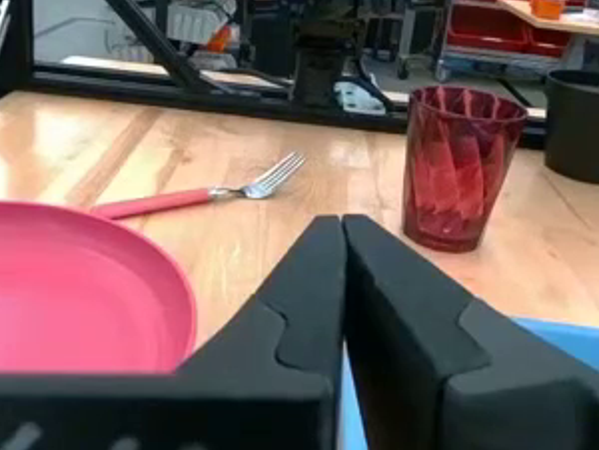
The cup lands on which side, right or left, if the image is flipped side-to-side?
left
To tow the cup toward the nearer side edge of the picture, do you pull it right?
yes
